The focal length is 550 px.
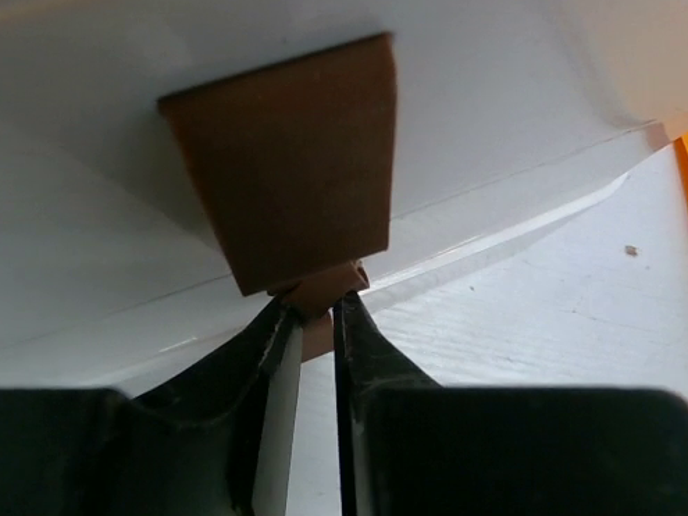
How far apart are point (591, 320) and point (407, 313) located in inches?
3.49

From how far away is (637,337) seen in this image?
26.2 centimetres

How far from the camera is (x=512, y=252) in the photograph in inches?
10.52

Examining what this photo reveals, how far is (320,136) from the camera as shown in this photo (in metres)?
0.086

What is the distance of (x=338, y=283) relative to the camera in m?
0.137

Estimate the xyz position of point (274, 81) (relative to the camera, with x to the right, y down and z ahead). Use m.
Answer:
(-0.010, -0.025, 0.076)

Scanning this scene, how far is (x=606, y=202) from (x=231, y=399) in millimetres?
256

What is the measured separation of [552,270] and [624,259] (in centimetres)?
3.8

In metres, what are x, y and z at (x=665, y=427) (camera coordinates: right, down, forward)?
(0.019, 0.010, 0.033)

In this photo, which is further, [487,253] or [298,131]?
[487,253]

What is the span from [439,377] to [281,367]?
157mm

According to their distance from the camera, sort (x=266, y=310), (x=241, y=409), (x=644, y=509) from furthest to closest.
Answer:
(x=266, y=310) → (x=241, y=409) → (x=644, y=509)

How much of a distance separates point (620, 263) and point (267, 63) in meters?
0.245

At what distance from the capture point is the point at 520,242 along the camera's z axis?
0.880ft

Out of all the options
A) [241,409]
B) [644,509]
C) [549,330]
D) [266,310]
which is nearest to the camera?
[644,509]

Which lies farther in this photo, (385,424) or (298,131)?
(298,131)

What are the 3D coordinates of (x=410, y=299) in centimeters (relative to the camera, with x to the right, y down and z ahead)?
(3.1, 1.9, 25.9)

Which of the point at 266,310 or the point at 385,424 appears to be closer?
the point at 385,424

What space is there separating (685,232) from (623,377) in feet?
0.273

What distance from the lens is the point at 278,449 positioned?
0.107m

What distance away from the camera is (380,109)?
0.085 metres

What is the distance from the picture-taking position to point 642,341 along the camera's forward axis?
0.858 feet

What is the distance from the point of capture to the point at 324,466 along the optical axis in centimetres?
23.9
